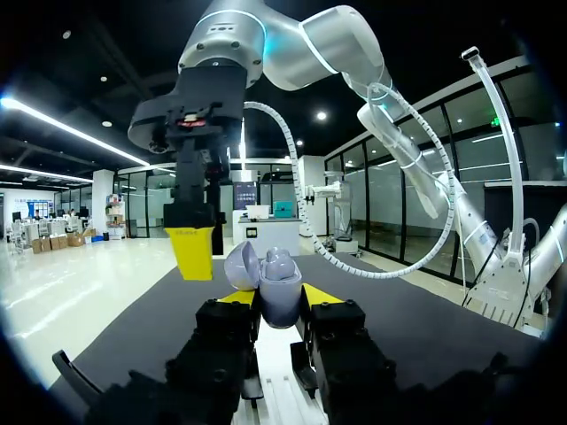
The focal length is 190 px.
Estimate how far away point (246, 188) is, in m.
4.169
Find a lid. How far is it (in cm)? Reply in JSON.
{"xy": [242, 266], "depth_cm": 10.2}
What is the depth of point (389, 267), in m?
2.337
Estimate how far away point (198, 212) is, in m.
0.088
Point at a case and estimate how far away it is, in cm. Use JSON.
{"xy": [280, 288], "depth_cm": 9.5}
